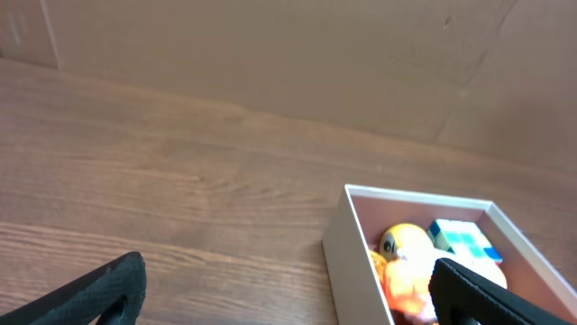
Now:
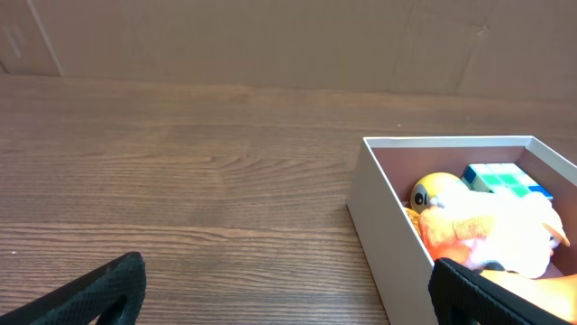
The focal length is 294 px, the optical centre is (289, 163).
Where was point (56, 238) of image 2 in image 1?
[37, 243]
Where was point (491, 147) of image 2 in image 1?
[456, 207]
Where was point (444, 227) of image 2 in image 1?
[405, 281]
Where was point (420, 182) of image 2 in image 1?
[390, 231]
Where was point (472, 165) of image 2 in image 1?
[438, 221]
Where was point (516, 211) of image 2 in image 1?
hidden
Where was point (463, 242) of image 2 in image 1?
[420, 296]
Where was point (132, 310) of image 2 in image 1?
on the gripper
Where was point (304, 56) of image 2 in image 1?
[300, 88]
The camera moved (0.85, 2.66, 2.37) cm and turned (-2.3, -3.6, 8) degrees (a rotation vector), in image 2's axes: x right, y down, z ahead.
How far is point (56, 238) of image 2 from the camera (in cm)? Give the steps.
In image 1: (37, 243)
Lens distortion: small
Corrected for the turn = (37, 243) rotated by (2.3, 3.6, -8) degrees = (82, 258)
Disparity in x = 82 - 56 = 26 px
Pixels from centre = 82 - 289 = -207 px
Depth = (focal length × move right - pixels from centre × move ahead) / disparity = (294 × 0.85 - (-207) × 2.37) / 26 = (249.9 - (-490.59)) / 26 = 740.49 / 26 = 28.5 cm
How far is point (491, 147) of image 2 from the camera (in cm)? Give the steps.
In image 1: (456, 207)
Lens distortion: small
Corrected for the turn = (456, 207) rotated by (2.3, 3.6, -8) degrees = (485, 171)
Disparity in y = 171 - 147 = 24 px
Pixels from centre = 171 - 163 = 8 px
Depth = (focal length × move down - pixels from centre × move ahead) / disparity = (294 × 2.66 - 8 × 2.37) / 24 = (782.04 - 18.96) / 24 = 763.08 / 24 = 31.8 cm
